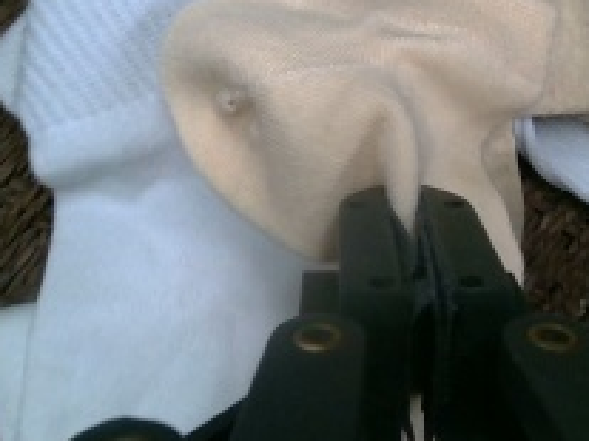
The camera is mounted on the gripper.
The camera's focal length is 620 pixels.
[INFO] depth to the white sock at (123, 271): 156 millimeters
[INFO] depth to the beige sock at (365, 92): 110 millimeters
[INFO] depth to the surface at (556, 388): 61 millimeters
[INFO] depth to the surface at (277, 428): 58 millimeters
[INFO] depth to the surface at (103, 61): 147 millimeters
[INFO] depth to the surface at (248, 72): 109 millimeters
